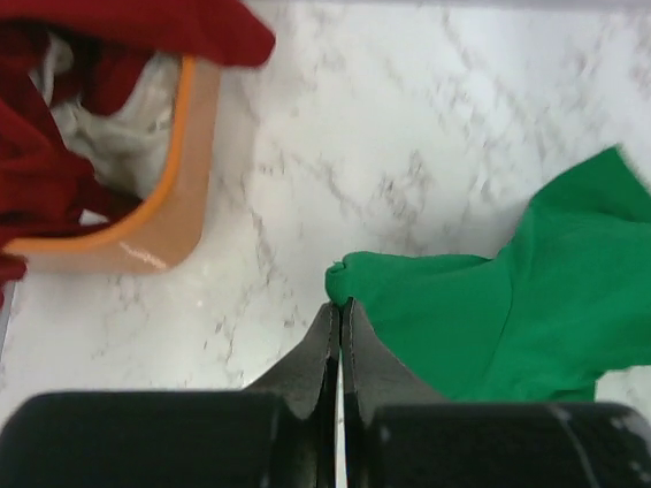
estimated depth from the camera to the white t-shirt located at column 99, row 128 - 41.6 centimetres
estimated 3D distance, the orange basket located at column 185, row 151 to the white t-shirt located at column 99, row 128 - 10.1 centimetres
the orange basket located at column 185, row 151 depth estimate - 37.8 centimetres
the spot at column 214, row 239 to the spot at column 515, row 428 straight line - 48.6 centimetres
